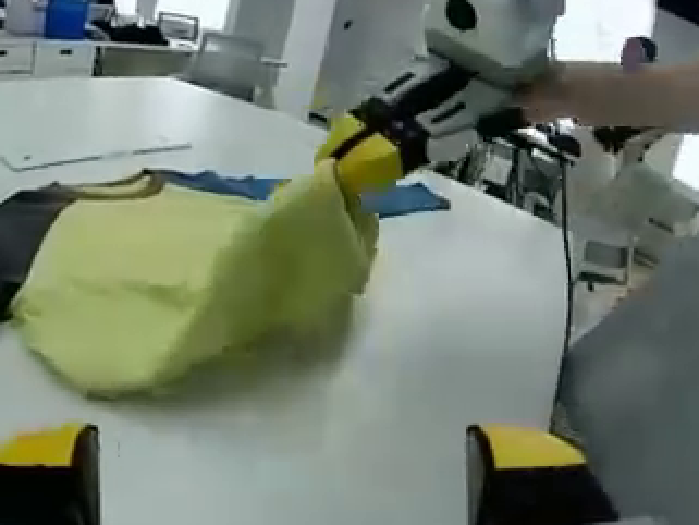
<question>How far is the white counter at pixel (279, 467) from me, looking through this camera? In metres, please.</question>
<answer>That's 0.214m.</answer>
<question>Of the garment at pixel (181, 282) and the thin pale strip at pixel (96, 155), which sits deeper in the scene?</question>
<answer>The thin pale strip is further.</answer>
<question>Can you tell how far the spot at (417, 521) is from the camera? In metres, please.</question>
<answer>0.205m, roughly.</answer>
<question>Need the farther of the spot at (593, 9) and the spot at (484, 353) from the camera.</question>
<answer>The spot at (593, 9) is more distant.</answer>
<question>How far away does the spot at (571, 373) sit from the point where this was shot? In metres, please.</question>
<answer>Close to 0.368m.</answer>
